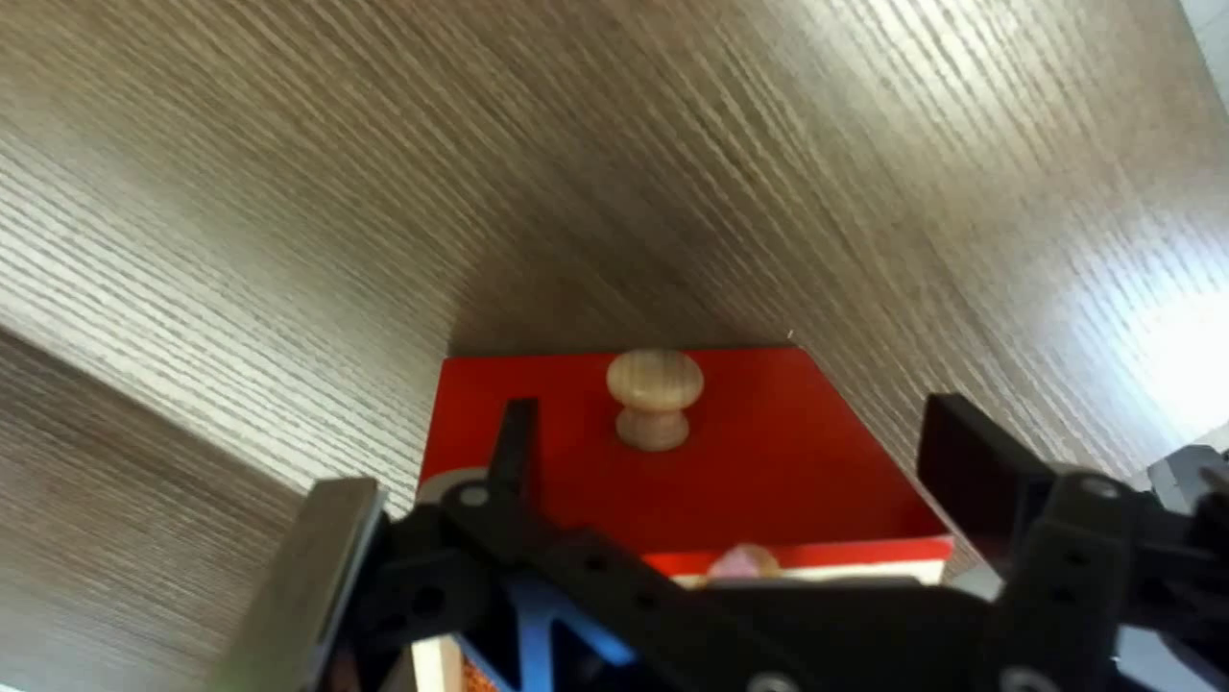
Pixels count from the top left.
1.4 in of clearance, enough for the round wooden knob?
yes

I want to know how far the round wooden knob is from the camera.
7.3 in or so.

